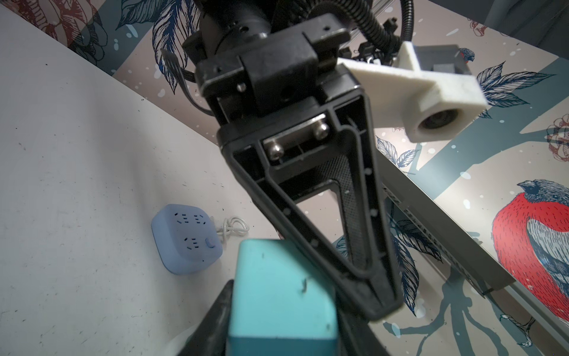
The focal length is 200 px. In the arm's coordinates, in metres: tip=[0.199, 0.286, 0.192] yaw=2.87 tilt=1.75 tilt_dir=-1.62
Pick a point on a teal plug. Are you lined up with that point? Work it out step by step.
Teal plug: at (277, 277)
Spot straight below the gripper: (281, 289)
Offset right in the image ≈ -0.013 m
Offset up in the image ≈ -0.013 m (as if seen from straight overhead; perspective puts the point's pixel above the landing spot)
Image right, in the arm's axes = (cos(yaw), sin(yaw)) = (cos(2.87), sin(2.87)) = (-0.963, 0.268)
Image up, in the arm's axes = (-sin(yaw), cos(yaw)) = (-0.268, -0.963)
Move = offset right * image right + offset up * image up = -0.013 * (-0.963, 0.268) + (-0.013) * (-0.268, -0.963) = (0.016, 0.009) m
New position = tip + move = (0.199, 0.286) + (0.016, 0.009) = (0.215, 0.295) m
Distance to move = sqrt(0.016^2 + 0.009^2) = 0.018 m
Lined up (within 0.02 m)? 0.018 < 0.02, so yes
